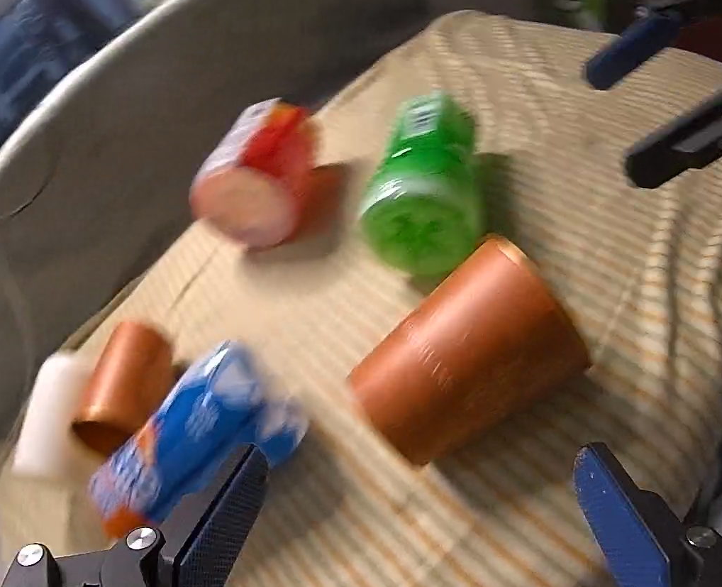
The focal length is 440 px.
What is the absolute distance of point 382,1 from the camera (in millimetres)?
475

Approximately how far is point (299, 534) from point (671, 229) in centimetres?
26.1

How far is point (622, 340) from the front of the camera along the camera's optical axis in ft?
0.596

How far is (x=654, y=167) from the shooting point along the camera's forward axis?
114mm

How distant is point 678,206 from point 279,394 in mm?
247

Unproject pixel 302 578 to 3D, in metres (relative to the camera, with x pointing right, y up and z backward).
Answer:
(-0.033, -0.136, -0.178)

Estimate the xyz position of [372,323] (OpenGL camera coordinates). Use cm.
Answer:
(0.7, -1.7, -25.1)

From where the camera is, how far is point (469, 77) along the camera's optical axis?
37.3cm

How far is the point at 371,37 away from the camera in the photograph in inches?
19.45

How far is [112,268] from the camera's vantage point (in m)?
0.420

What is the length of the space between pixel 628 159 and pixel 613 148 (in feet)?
0.558

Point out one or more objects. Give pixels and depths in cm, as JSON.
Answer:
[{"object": "striped cushion", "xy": [677, 253], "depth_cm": 19.2}, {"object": "green bottle", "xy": [422, 189], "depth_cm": 20.6}, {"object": "orange paper cup", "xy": [469, 357], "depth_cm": 15.1}]

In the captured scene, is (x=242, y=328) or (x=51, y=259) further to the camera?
(x=51, y=259)

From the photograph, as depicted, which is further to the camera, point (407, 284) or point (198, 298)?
point (198, 298)

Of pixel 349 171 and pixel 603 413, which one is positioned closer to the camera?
pixel 603 413

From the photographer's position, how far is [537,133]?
28.9cm

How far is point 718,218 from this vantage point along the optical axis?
0.632ft

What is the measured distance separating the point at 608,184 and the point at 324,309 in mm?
197
